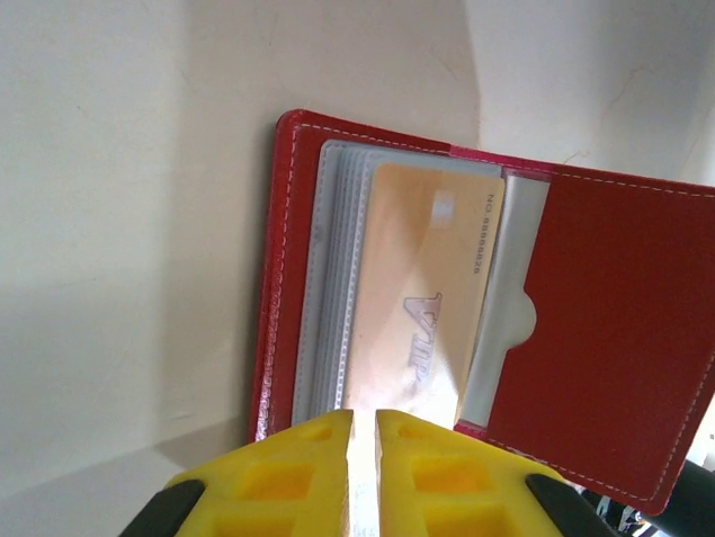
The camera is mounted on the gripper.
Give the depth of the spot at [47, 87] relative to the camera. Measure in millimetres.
Estimated at 72 millimetres.
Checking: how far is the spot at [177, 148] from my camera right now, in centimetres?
8.7 centimetres from the camera.
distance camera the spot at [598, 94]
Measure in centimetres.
Maybe 17.9 centimetres.
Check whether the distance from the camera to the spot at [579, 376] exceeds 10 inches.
no
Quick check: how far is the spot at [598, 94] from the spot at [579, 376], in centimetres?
Somewhere around 11.7 centimetres.
